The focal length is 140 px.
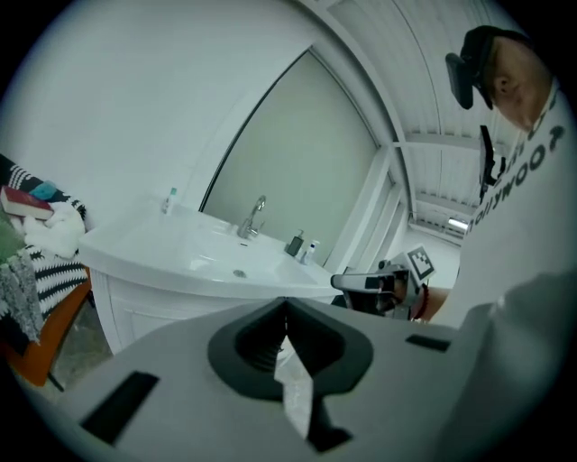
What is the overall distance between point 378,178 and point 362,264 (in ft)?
5.391

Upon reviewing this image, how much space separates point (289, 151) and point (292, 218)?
23.74 inches

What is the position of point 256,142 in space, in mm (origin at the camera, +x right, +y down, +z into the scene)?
(-236, -649, 877)

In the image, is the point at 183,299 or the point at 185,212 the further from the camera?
the point at 185,212

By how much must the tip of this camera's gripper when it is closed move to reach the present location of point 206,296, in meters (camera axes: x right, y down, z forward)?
(-0.238, 0.131, 0.216)

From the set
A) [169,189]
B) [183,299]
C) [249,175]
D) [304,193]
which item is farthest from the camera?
[304,193]

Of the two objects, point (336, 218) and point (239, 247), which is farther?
point (336, 218)

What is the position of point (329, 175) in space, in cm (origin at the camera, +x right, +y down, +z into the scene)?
(43.5, -59.1, 136.1)

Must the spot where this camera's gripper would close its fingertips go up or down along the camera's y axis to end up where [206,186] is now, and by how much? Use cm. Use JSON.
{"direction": "up", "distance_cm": 29.0}

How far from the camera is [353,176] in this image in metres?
1.597

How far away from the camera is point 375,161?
1719 mm

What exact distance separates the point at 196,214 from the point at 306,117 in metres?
1.190

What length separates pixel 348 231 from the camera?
176.4cm

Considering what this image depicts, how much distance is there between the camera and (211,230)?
637 mm

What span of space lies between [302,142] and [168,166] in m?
1.023

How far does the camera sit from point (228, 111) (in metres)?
0.559

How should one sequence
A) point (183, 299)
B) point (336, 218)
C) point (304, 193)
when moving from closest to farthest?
point (183, 299), point (304, 193), point (336, 218)

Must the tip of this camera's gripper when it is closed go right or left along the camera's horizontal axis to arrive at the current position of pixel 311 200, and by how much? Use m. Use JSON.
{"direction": "right", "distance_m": 0.220}

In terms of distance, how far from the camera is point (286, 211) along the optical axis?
3.989 feet

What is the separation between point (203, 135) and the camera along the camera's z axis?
54.4cm

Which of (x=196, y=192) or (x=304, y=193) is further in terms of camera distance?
(x=304, y=193)

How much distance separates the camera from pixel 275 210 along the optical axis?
1152 mm

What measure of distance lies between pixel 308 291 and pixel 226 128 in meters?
0.907

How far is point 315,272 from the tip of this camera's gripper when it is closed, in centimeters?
71.7

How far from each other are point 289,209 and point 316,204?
338 mm

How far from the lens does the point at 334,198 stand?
152.1 cm

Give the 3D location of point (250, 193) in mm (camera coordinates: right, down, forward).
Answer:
(-292, -281, 986)
